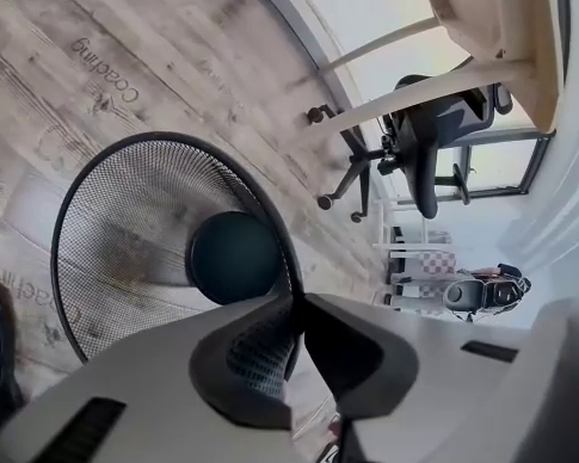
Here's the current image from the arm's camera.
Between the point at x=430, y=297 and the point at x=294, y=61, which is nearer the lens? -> the point at x=294, y=61
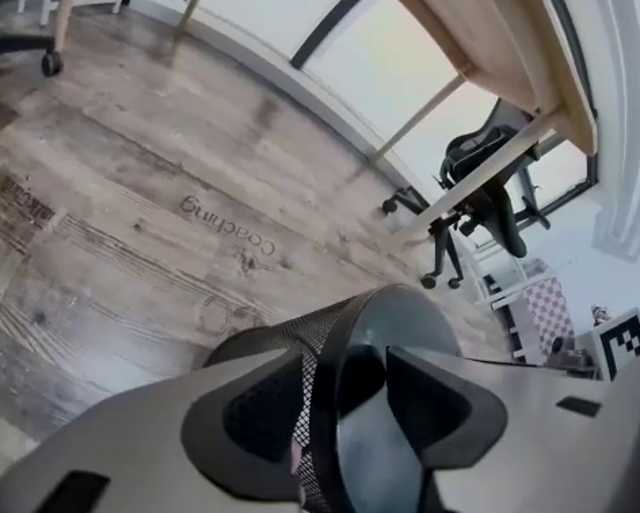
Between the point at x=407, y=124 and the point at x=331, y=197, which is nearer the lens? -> the point at x=331, y=197
